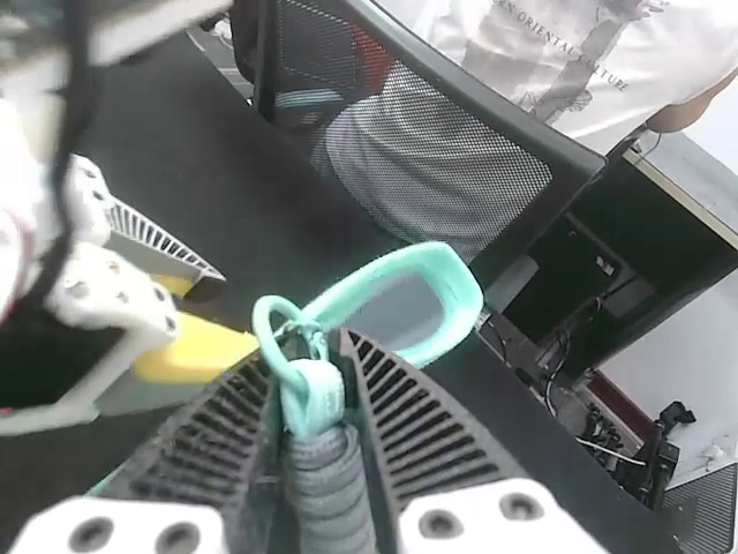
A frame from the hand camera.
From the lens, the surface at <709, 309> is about 155.6 cm away.
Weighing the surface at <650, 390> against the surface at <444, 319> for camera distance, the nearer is the surface at <444, 319>.
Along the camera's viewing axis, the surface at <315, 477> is 11.2 cm out.
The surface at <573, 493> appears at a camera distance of 45.0 cm.
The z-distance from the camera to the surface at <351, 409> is 11.5 cm.
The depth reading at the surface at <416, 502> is 7.7 cm.
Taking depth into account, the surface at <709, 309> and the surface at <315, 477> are 178.0 cm apart.
